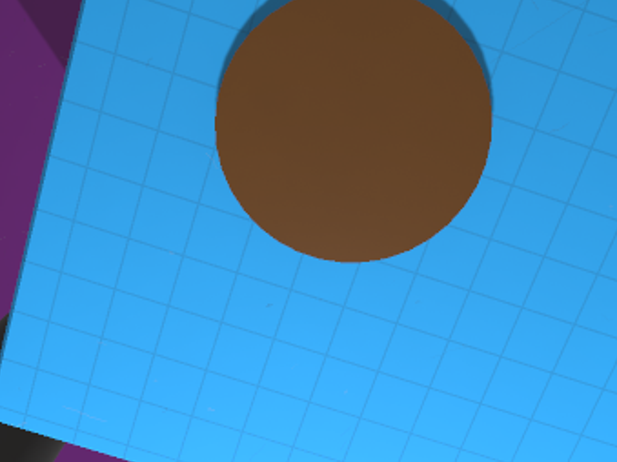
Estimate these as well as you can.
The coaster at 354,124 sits 11.2 in from the camera.
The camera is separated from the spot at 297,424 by 12.6 in.
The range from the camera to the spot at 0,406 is 12.7 in.
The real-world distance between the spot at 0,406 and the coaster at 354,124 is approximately 7.5 in.
